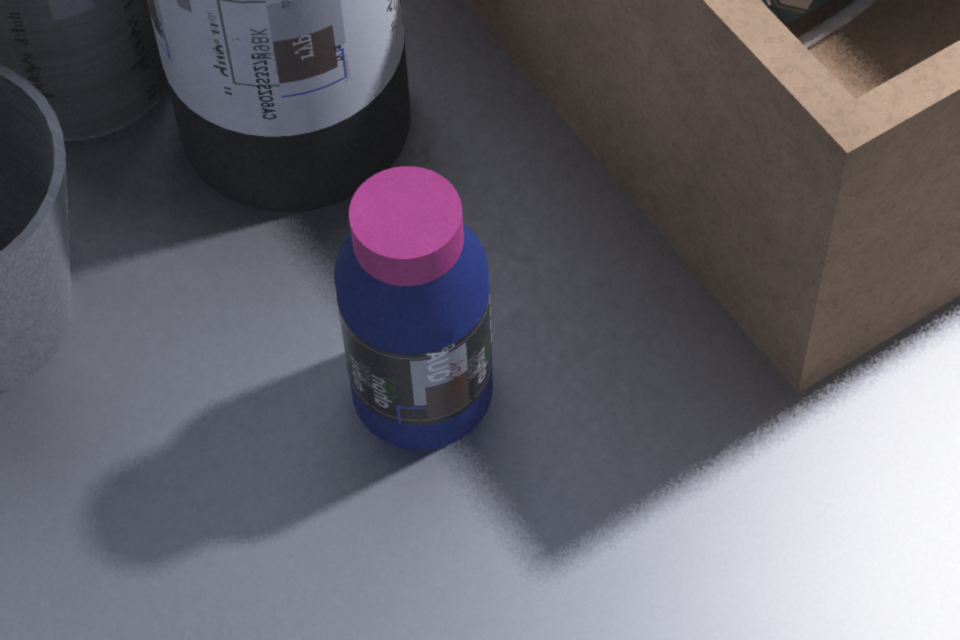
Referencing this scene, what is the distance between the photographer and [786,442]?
61.8 centimetres

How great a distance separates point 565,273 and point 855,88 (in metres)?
0.118

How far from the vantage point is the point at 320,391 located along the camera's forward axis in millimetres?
631

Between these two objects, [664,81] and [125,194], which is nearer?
[664,81]

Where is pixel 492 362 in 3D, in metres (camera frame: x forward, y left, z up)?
(0.635, -0.004, -0.013)

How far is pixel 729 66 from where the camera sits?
558 millimetres

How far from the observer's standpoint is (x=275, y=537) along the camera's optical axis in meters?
0.605

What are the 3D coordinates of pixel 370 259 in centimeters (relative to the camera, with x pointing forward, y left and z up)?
(55.1, 2.9, 1.6)

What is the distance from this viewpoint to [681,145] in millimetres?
611

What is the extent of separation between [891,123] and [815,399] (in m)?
0.121

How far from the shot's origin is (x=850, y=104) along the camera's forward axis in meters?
0.533

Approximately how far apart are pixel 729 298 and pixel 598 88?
76 mm

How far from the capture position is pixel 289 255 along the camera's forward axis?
0.658 m

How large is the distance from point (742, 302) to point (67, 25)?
0.724ft

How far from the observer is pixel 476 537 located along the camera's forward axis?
0.603m

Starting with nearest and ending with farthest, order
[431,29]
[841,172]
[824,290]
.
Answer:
[841,172]
[824,290]
[431,29]

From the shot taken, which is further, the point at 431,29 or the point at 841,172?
the point at 431,29

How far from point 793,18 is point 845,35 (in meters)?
0.029

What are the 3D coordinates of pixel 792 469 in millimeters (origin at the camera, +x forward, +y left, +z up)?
(613, -92, -44)

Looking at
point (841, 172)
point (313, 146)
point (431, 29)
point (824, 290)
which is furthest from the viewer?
point (431, 29)

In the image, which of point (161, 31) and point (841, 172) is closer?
point (841, 172)

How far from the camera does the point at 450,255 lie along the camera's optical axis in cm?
55.4

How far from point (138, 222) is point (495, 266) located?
0.115 meters
